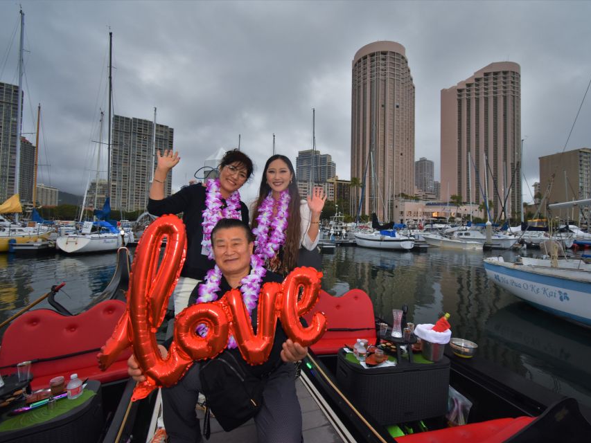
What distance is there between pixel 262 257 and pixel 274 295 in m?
0.92

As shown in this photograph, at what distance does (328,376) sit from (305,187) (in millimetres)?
70925

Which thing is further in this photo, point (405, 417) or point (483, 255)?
point (483, 255)

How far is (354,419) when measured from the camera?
215 cm

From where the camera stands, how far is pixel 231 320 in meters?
1.59

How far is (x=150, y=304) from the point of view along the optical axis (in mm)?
1489

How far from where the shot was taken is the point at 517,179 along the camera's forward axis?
7052cm

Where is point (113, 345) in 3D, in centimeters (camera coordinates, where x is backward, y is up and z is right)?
(-141, -64, -93)

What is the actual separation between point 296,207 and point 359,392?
190 centimetres

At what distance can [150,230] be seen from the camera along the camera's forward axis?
5.03 feet

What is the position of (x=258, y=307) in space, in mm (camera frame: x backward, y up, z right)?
(-1607, -525, -217)

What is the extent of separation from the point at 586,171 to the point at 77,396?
79681 mm

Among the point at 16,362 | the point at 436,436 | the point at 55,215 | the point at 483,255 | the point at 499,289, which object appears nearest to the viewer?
the point at 436,436

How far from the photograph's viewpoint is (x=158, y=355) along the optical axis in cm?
152

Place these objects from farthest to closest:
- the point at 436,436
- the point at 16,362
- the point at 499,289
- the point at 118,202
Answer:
the point at 118,202, the point at 499,289, the point at 16,362, the point at 436,436

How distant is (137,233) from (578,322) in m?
36.0

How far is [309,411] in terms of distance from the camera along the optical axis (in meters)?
2.53

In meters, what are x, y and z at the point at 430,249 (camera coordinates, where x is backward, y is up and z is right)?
(-27.89, -3.09, 14.91)

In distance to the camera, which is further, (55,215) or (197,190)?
(55,215)

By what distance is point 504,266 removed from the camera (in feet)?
29.1

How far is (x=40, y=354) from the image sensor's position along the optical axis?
115 inches

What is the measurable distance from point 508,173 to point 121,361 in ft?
314
